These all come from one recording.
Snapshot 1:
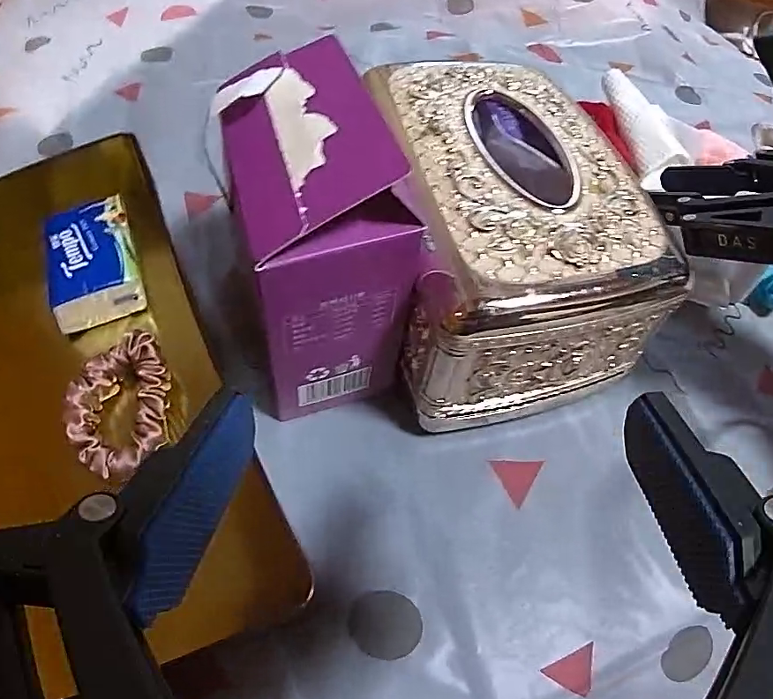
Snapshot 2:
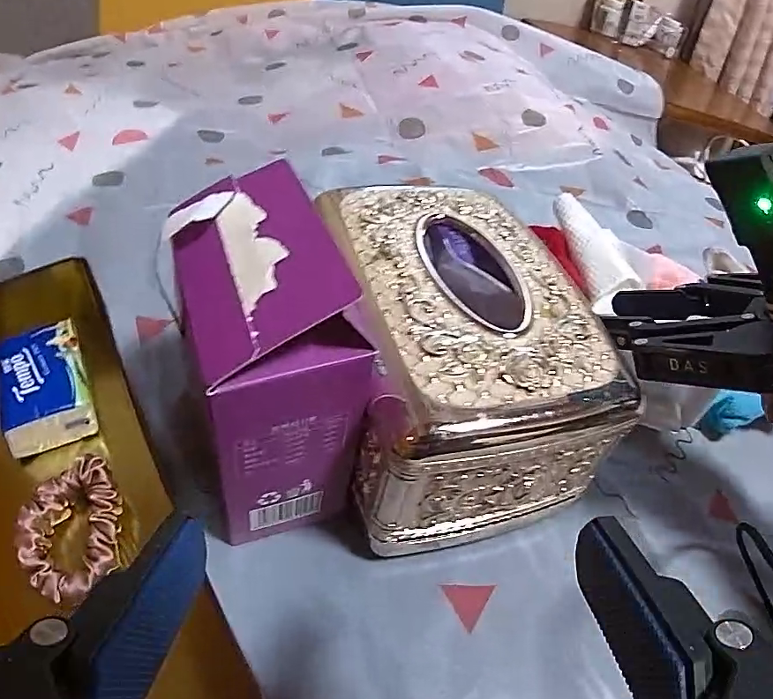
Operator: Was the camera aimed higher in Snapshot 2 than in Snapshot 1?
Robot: Yes
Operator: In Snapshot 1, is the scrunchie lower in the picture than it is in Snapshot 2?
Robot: No
